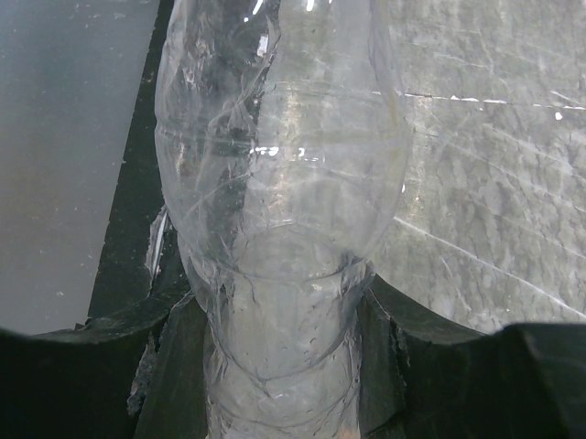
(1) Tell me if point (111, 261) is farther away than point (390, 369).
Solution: yes
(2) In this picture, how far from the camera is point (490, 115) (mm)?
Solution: 303mm
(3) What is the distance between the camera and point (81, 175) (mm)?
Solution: 332mm
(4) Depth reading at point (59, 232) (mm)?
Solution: 324mm
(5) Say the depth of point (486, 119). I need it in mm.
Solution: 302mm
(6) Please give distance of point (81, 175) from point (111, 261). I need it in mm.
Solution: 89mm
